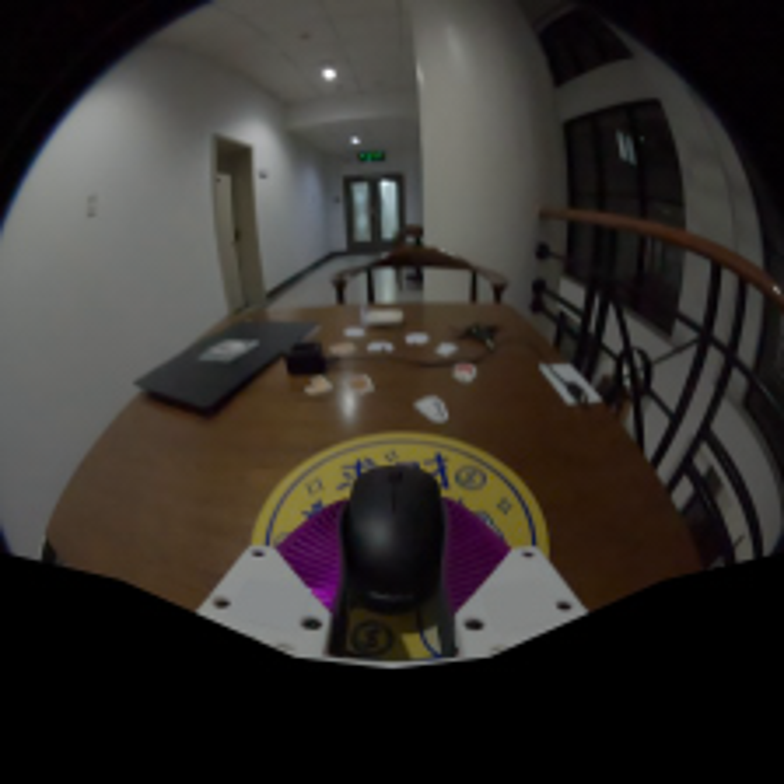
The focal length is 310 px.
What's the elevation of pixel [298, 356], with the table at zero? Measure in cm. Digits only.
2.8
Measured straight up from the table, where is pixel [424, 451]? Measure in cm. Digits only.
0.0
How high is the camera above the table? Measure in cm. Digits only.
19.6
